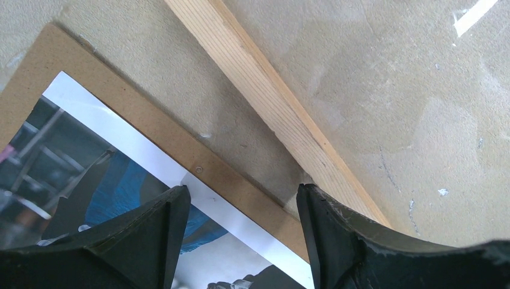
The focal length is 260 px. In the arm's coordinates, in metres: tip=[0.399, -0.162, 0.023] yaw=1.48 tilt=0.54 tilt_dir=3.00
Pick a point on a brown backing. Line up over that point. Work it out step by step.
Brown backing: at (55, 55)
Spot straight below the gripper: (245, 185)
Error right in the picture ≈ -0.094 m
Error up in the picture ≈ 0.073 m
Picture right, in the arm's axes = (cos(yaw), sin(yaw)) = (cos(1.48), sin(1.48)) = (0.091, 0.996)
Picture up, in the arm's axes = (-sin(yaw), cos(yaw)) = (-0.996, 0.091)
Move = error right * picture right + error up * picture up = -0.094 * (0.091, 0.996) + 0.073 * (-0.996, 0.091) = (-0.081, -0.087) m
Goal = tip + move = (0.399, -0.162) + (-0.081, -0.087) = (0.318, -0.249) m
Length of the move = sqrt((-0.081)^2 + (-0.087)^2) = 0.119 m
Lined up before moving (within 0.02 m)? 0.119 >= 0.02, so no
